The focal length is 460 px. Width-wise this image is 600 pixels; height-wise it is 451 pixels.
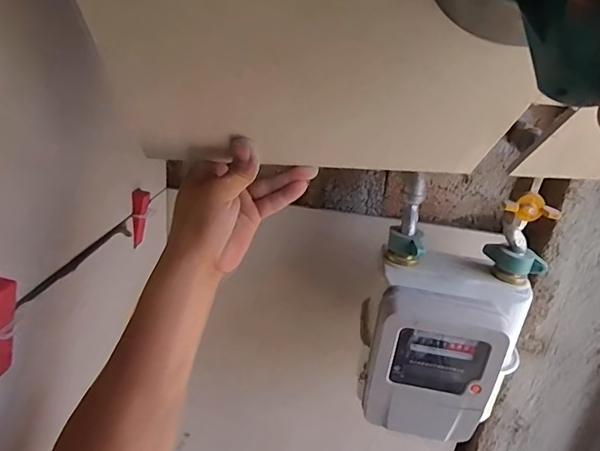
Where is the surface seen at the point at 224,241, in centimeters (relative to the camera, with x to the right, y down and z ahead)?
(-6.3, 1.3, 39.3)

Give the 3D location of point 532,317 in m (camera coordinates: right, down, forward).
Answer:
(0.345, 0.136, 0.663)

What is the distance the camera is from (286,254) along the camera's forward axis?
77.5 cm

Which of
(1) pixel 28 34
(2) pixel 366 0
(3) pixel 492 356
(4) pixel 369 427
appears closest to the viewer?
(1) pixel 28 34

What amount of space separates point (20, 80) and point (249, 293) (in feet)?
1.650

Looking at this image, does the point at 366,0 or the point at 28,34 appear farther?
the point at 366,0

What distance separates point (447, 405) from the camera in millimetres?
509

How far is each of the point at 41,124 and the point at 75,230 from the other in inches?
5.40

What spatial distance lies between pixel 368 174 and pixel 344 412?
44.2 cm

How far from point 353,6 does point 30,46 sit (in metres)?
0.251

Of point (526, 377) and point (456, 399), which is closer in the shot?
point (456, 399)

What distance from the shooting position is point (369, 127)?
0.430 meters

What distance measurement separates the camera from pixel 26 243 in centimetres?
44.3

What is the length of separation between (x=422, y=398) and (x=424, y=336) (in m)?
0.081

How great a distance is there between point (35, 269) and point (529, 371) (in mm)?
686

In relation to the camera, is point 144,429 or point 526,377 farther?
point 526,377

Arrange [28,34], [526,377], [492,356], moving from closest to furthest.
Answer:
1. [28,34]
2. [492,356]
3. [526,377]

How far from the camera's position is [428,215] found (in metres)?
0.664

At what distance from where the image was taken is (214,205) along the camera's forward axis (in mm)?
378

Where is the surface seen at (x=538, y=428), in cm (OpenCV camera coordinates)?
(39.3, 33.4, 73.5)

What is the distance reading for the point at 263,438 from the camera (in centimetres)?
83.1

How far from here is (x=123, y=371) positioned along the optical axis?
38.2 centimetres

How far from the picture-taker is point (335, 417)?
2.695 ft
